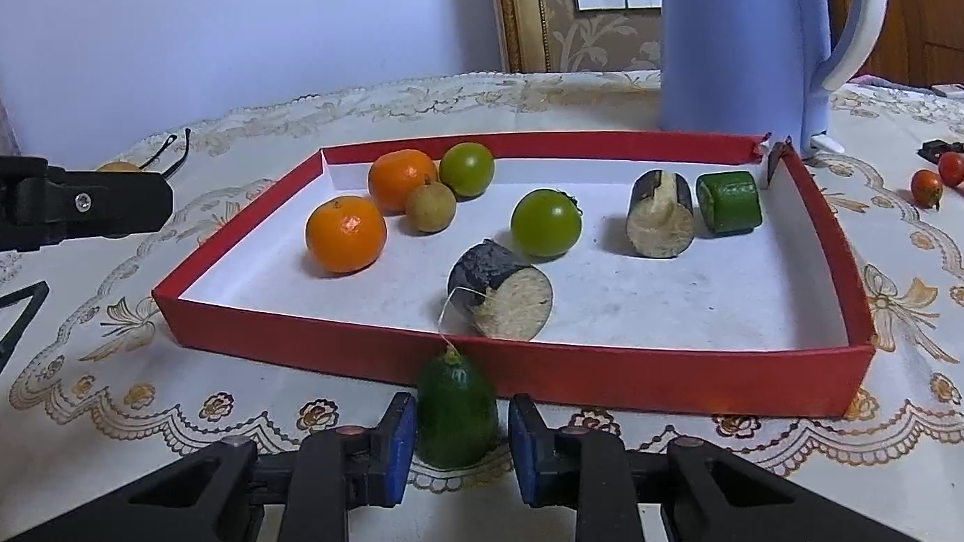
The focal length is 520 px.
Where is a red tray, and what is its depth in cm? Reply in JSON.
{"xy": [760, 321], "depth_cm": 19.9}
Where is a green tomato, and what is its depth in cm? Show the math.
Pixel: (547, 217)
Endpoints: (510, 223), (581, 223)
Apparent size = 581 - 510 = 71 px
Actual size ~ 3.5 cm
Distance from the camera = focal length * actual size / apparent size = 520 * 3.5 / 71 = 25.6 cm
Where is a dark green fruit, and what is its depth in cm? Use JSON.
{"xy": [458, 415], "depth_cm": 15.9}
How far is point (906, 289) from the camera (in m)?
0.19
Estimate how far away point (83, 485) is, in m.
0.17
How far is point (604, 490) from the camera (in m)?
0.07
